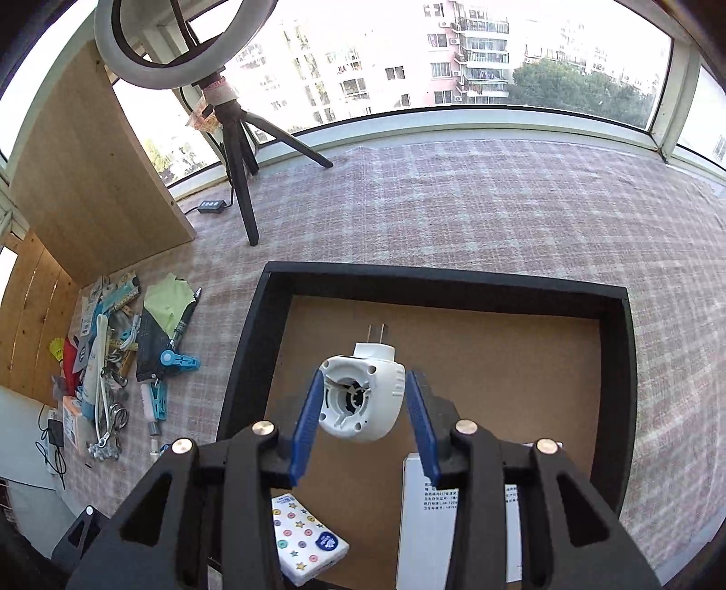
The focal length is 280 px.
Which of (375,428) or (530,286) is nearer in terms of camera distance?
(375,428)

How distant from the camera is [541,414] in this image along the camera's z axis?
0.191m

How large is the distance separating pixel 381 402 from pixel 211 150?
51.7 cm

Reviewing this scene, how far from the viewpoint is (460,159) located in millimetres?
335

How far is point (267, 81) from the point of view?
0.315 m

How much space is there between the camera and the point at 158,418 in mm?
260

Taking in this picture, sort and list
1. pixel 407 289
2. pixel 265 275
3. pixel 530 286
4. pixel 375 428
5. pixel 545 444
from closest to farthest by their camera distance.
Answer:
pixel 545 444 < pixel 375 428 < pixel 530 286 < pixel 407 289 < pixel 265 275

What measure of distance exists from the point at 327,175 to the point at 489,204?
22.8 cm

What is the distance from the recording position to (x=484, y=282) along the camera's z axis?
0.206 meters

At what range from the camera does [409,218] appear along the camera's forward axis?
30.7 centimetres

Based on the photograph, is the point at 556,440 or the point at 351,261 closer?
the point at 556,440

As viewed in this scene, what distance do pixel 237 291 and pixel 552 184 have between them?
0.436 metres

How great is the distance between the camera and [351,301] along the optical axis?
10.91 inches

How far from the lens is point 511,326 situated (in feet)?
0.754

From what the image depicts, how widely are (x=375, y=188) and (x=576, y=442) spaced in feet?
1.195

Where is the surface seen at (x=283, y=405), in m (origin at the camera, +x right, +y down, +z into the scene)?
(-0.029, 0.038, 0.093)

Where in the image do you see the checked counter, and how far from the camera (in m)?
[453,204], 0.303 m

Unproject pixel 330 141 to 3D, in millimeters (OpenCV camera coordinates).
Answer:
(-54, -256, 393)
